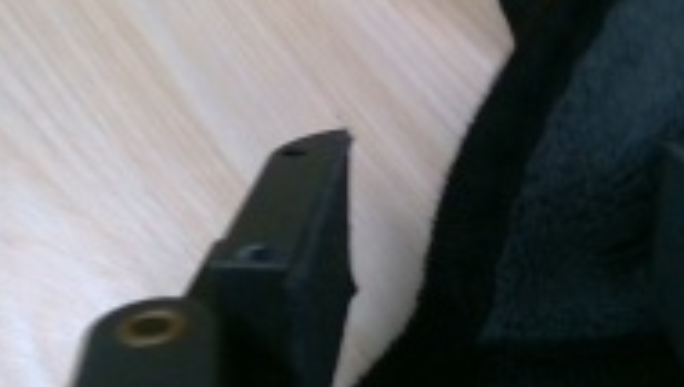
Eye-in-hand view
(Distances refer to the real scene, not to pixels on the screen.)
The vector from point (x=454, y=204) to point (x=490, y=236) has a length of 0.2 in.
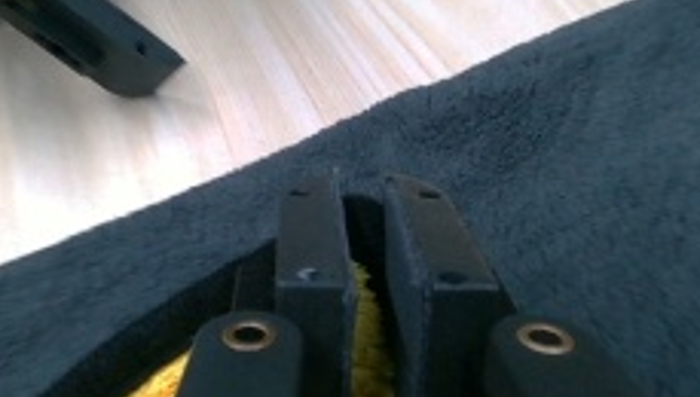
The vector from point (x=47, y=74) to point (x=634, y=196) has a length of 6.5 in.
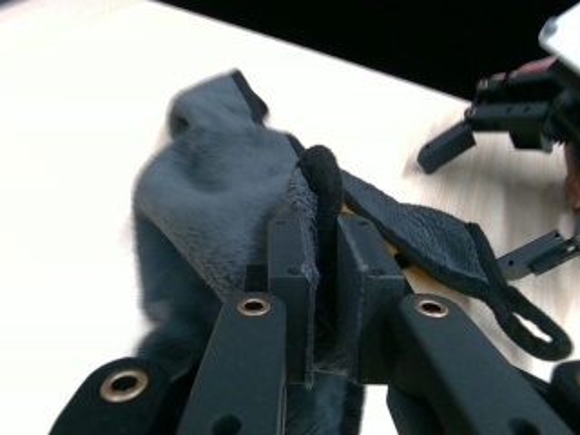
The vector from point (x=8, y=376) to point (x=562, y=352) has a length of 10.5 in.
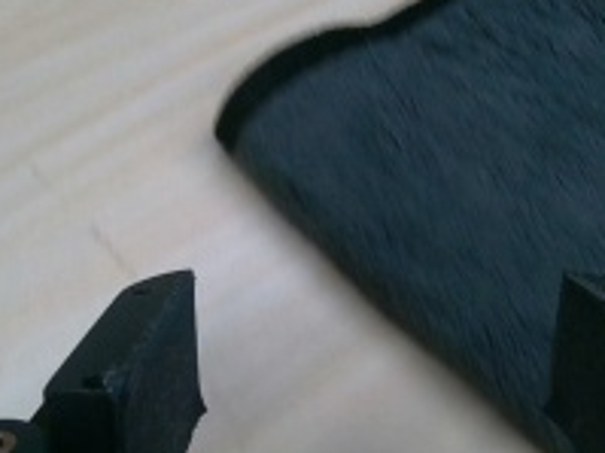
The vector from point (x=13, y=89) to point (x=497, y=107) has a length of 5.3 in.
